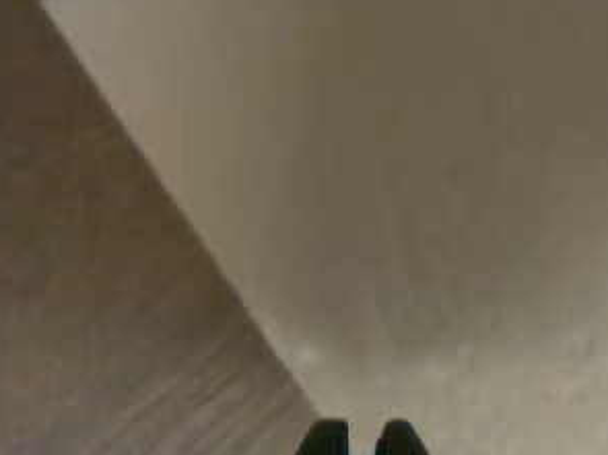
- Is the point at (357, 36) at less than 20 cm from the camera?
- yes
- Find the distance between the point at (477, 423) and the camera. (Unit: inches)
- 4.2 in
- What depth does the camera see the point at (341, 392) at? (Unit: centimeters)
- 11.0 cm
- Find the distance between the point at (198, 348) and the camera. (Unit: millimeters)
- 228 mm
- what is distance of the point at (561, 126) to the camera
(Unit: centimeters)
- 11.0 cm
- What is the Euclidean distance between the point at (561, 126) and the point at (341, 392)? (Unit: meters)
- 0.058 m
